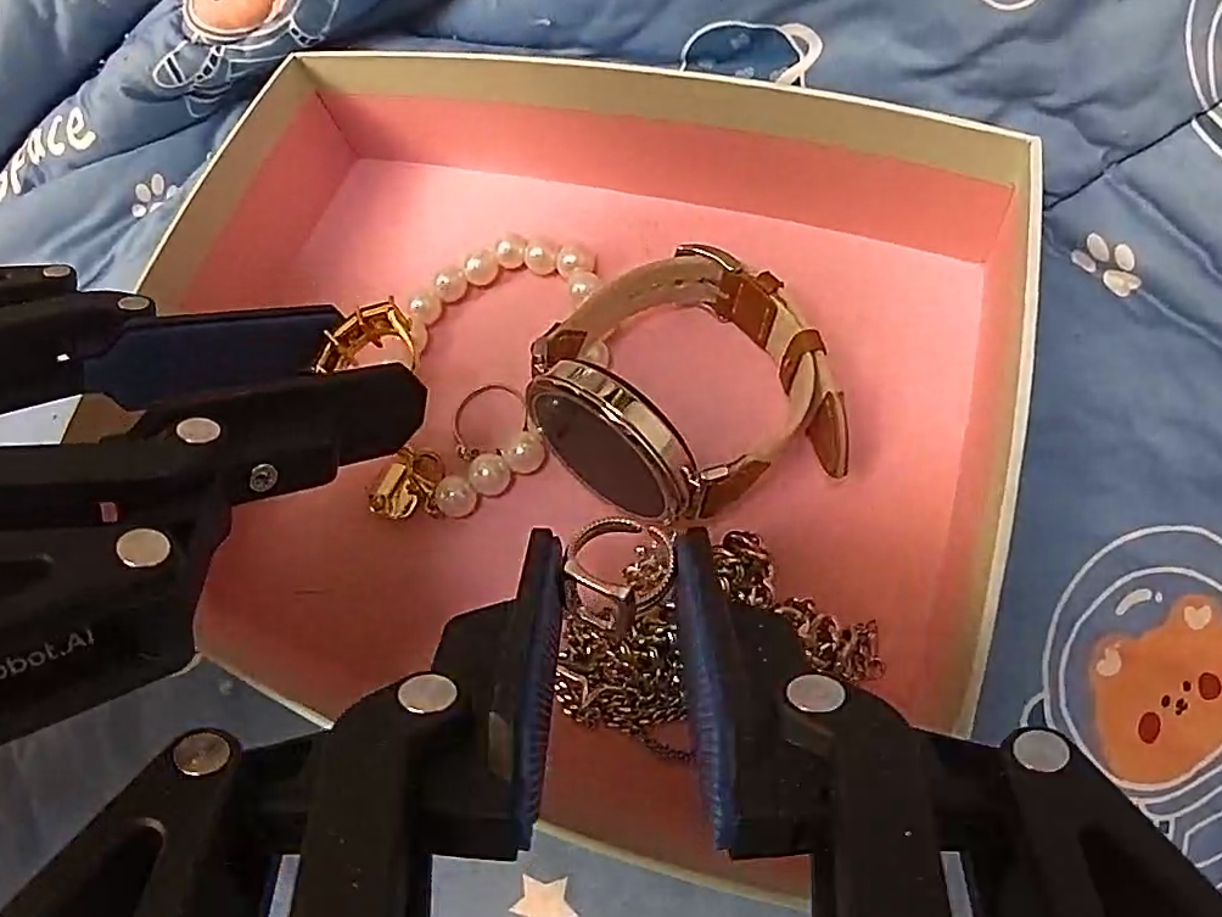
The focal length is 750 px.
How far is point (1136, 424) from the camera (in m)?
0.147
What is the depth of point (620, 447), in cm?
14.1
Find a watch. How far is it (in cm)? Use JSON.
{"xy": [626, 452], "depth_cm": 14.0}
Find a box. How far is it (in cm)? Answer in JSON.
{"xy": [362, 172], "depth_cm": 22.9}
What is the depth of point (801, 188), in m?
0.178
